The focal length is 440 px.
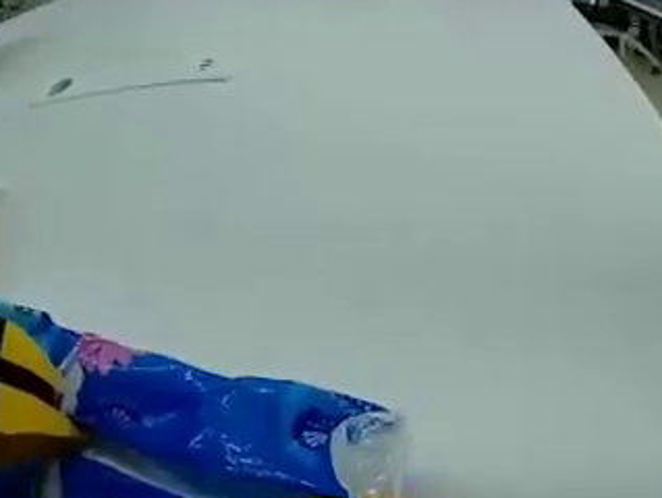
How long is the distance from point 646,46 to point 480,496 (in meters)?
3.425

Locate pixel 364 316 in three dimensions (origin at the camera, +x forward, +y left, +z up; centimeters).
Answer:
(22.2, -1.7, -3.4)

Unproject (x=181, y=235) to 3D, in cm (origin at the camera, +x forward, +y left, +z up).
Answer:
(26.7, 9.5, 1.0)

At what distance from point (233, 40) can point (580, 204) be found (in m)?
0.409

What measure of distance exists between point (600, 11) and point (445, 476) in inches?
126.85

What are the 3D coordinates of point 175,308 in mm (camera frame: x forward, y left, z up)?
(232, 87, -31)

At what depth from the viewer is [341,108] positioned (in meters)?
0.348

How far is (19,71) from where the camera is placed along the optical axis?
553 millimetres

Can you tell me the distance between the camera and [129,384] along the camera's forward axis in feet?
0.459

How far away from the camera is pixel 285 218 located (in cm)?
26.9

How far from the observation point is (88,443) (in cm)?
13.3

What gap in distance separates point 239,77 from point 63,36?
1.704ft

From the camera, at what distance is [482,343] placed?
208 millimetres

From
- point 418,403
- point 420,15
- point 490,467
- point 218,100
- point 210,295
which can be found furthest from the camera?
point 420,15

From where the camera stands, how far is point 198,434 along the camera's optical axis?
0.416 feet

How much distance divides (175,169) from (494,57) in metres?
0.341

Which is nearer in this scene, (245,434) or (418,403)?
(245,434)

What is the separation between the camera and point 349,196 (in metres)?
0.279

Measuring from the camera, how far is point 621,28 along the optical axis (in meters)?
2.245

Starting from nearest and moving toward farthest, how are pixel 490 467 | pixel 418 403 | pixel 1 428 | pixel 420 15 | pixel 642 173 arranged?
pixel 1 428, pixel 490 467, pixel 418 403, pixel 642 173, pixel 420 15

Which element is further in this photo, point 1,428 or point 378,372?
point 378,372

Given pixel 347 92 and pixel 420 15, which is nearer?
pixel 347 92

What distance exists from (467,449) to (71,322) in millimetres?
232
